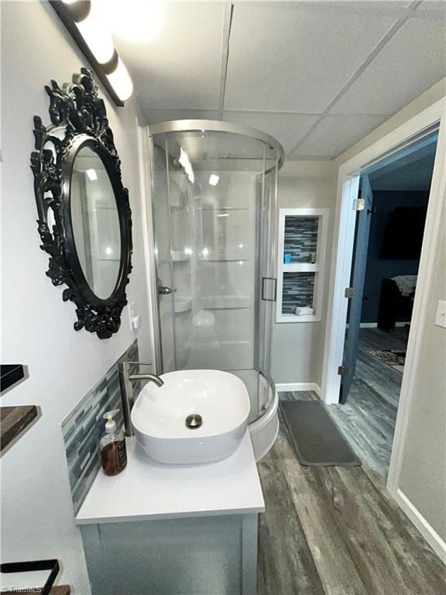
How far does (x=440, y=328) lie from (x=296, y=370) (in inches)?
61.6

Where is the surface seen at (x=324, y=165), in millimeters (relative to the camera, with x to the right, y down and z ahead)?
(960, -1254, 2291)

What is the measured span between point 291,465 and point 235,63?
2395mm

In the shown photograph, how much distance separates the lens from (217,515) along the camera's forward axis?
76 centimetres

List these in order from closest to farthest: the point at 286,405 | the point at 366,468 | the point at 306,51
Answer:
the point at 306,51
the point at 366,468
the point at 286,405

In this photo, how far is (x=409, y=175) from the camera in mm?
3600

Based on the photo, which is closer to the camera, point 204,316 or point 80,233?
point 80,233

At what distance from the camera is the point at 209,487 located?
2.69ft

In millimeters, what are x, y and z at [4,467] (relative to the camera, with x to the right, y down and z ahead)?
(-450, 350, 496)

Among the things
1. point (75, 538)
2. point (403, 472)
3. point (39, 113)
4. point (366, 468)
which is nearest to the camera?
point (39, 113)

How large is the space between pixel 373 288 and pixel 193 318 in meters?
4.37

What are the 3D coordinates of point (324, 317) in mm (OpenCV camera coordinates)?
(1036, 201, 2455)

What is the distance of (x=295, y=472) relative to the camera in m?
1.67

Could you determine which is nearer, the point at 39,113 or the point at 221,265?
the point at 39,113

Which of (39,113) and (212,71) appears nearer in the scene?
(39,113)

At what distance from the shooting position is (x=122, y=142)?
1.20 m

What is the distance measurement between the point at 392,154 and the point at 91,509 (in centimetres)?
240

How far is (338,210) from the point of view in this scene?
2.16m

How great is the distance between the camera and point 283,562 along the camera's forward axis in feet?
3.93

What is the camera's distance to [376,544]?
49.6 inches

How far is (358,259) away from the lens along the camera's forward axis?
7.05 ft

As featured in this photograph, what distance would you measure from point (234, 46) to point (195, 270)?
138cm

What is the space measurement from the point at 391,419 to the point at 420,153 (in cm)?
272
